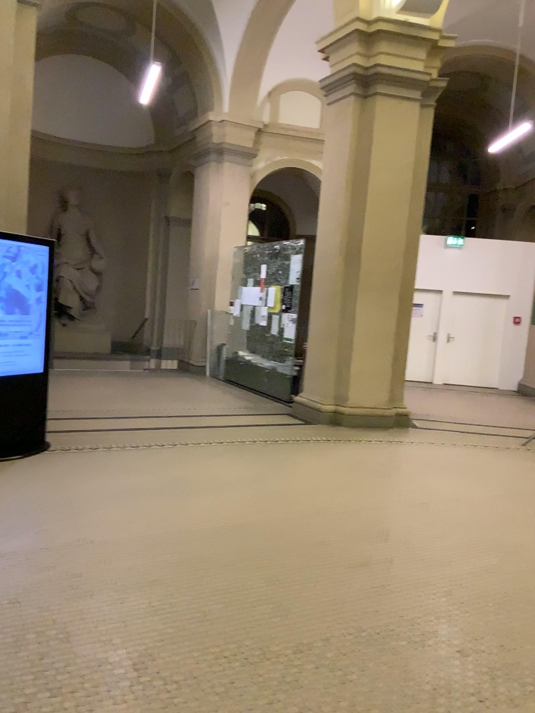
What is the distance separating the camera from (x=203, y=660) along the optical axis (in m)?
2.31

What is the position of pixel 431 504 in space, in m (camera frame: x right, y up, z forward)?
(1.22, -1.15, 4.35)

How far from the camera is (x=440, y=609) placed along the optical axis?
2.83 m

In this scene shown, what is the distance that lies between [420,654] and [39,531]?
2146 millimetres

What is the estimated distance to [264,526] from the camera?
3.69 meters

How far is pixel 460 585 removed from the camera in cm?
311

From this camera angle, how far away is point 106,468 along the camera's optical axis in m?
4.60

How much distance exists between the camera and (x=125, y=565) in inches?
119

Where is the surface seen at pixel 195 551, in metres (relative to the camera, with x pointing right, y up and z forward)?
(-0.39, -1.12, 3.25)

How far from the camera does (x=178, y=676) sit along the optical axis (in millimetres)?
2207

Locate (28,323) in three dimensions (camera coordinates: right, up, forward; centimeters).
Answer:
(-201, 22, 498)

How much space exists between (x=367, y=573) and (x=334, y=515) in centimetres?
84

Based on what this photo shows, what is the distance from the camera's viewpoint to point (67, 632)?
2.42m

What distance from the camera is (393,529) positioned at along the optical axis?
150 inches

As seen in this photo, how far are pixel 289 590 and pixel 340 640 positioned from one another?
1.47ft
